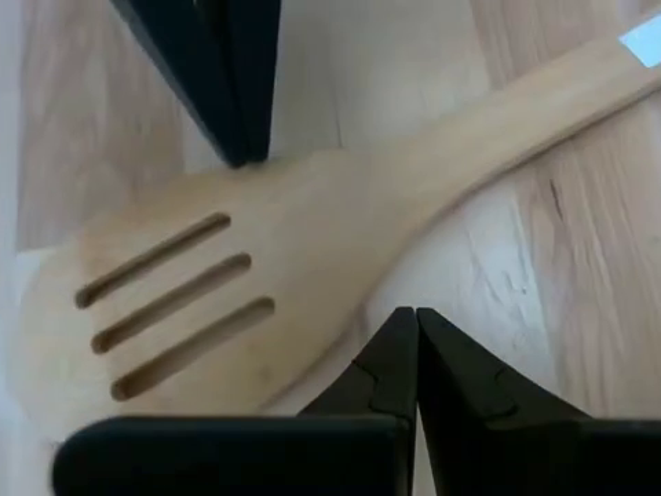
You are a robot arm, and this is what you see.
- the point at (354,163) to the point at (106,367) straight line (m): 0.075
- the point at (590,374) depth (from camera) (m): 0.098
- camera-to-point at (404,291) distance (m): 0.107
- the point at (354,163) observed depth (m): 0.113
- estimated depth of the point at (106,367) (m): 0.107
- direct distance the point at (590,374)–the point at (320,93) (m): 0.097
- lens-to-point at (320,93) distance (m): 0.121
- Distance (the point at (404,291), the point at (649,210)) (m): 0.065
